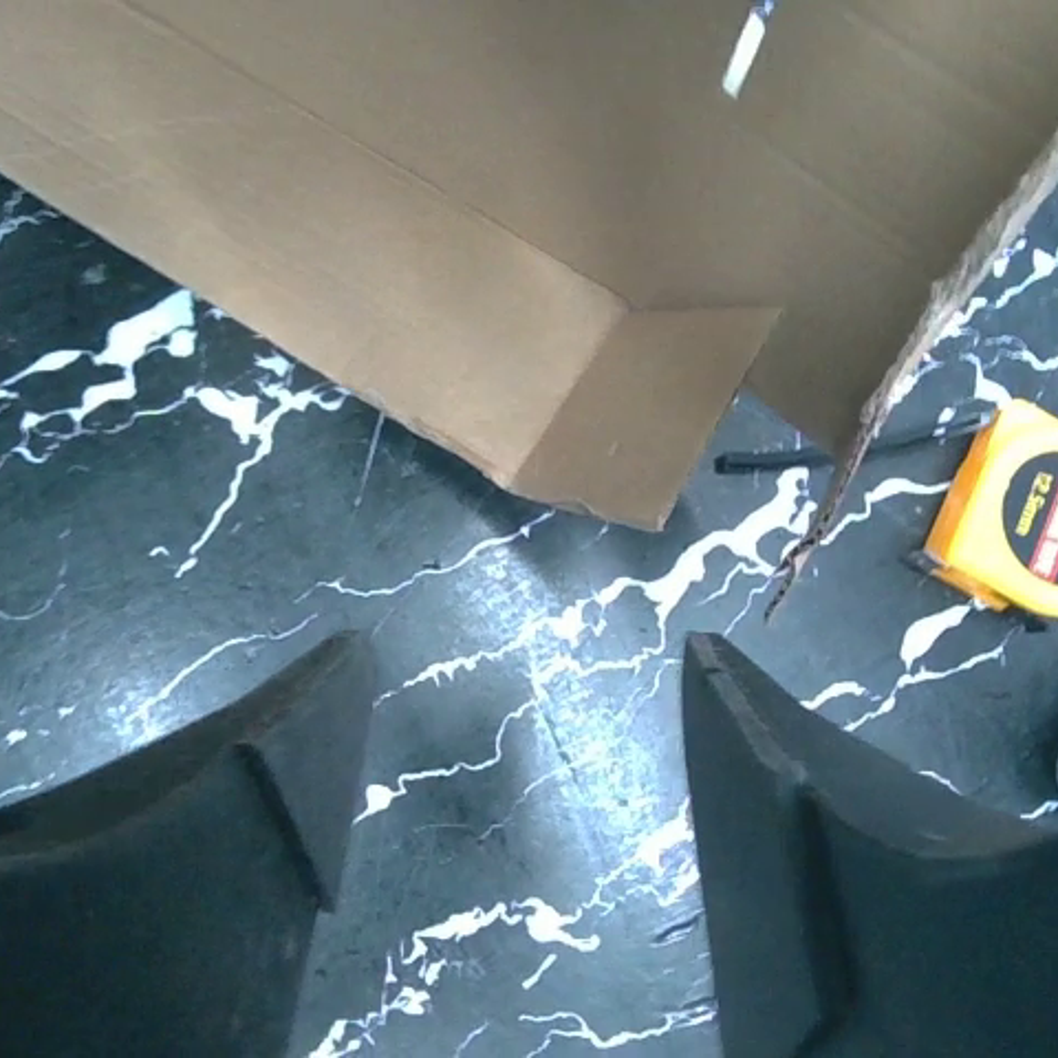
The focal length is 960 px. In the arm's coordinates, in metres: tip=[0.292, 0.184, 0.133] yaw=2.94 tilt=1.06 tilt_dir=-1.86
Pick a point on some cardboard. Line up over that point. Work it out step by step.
Cardboard: at (470, 192)
Where the gripper would land: (472, 680)
Gap right in the image ~ -0.003 m
Gap up in the image ~ 0.131 m
Image right, in the arm's axes = (cos(yaw), sin(yaw)) = (cos(2.94), sin(2.94)) = (-0.980, 0.200)
Image up, in the arm's axes = (-sin(yaw), cos(yaw)) = (-0.200, -0.980)
Move = gap right * image right + gap up * image up = -0.003 * (-0.980, 0.200) + 0.131 * (-0.200, -0.980) = (-0.023, -0.129) m
New position = tip + move = (0.292, 0.184) + (-0.023, -0.129) = (0.269, 0.055) m
Distance to move = sqrt((-0.023)**2 + (-0.129)**2) = 0.131 m
Already lined up (within 0.02 m)? 0.131 >= 0.02, so no
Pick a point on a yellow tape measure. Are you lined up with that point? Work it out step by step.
Yellow tape measure: at (1041, 523)
Where the gripper would land: (472, 680)
Gap right in the image ~ 0.161 m
Gap up in the image ~ 0.043 m
Image right, in the arm's axes = (cos(yaw), sin(yaw)) = (cos(2.94), sin(2.94)) = (-0.980, 0.200)
Image up, in the arm's axes = (-sin(yaw), cos(yaw)) = (-0.200, -0.980)
Move = gap right * image right + gap up * image up = 0.161 * (-0.980, 0.200) + 0.043 * (-0.200, -0.980) = (-0.166, -0.010) m
New position = tip + move = (0.292, 0.184) + (-0.166, -0.010) = (0.126, 0.174) m
Distance to move = sqrt((-0.166)**2 + (-0.010)**2) = 0.166 m
Lined up (within 0.02 m)? 0.166 >= 0.02, so no
